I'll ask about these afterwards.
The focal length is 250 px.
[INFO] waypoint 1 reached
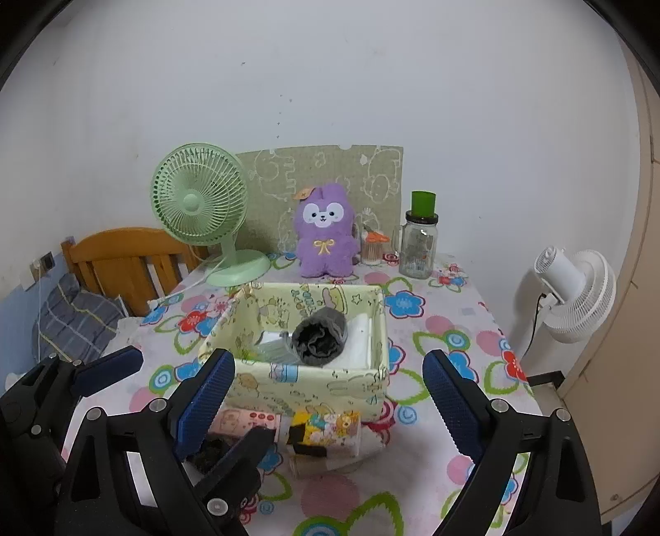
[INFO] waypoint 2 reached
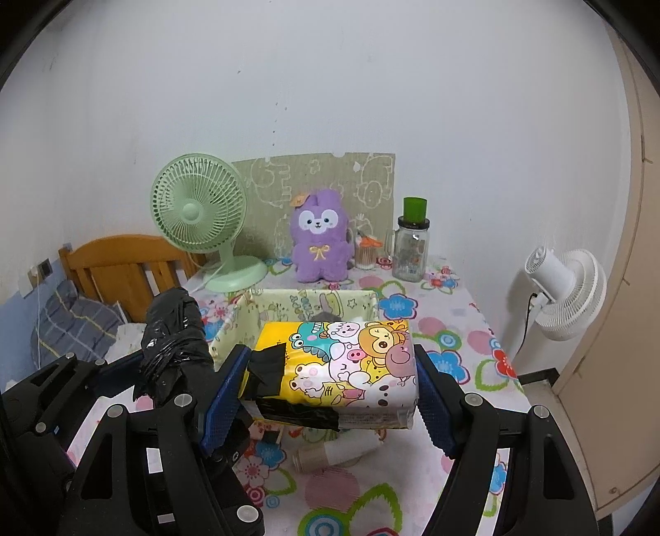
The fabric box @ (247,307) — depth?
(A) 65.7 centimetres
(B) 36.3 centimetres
(B)
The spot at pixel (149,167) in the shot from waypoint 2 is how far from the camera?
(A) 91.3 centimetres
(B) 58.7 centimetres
(B)
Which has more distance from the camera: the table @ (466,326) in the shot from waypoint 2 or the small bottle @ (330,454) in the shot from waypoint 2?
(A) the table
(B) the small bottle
(A)
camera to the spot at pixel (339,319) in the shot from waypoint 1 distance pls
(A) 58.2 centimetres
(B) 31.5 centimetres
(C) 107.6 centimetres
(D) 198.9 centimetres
(B)
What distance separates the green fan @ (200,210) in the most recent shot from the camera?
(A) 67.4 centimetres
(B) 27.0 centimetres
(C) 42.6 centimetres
(C)
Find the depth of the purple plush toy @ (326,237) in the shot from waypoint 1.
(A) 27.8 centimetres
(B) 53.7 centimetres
(B)
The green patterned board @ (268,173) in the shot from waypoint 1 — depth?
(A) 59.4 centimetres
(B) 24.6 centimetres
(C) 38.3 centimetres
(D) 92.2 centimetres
(A)
